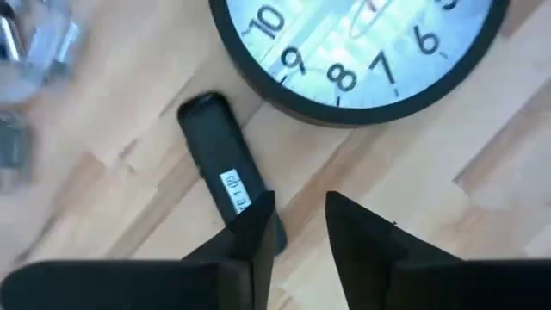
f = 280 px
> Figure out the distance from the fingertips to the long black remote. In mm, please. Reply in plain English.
About 142 mm straight-line.
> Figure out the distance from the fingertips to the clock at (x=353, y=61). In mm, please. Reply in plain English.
About 145 mm straight-line.
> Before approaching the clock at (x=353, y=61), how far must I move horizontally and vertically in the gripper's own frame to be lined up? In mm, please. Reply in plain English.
The gripper should go 47 mm right and 52 mm up.
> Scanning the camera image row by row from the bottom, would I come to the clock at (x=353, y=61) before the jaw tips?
No.
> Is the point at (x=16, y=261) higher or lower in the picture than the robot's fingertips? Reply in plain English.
The point at (x=16, y=261) is lower in the picture.
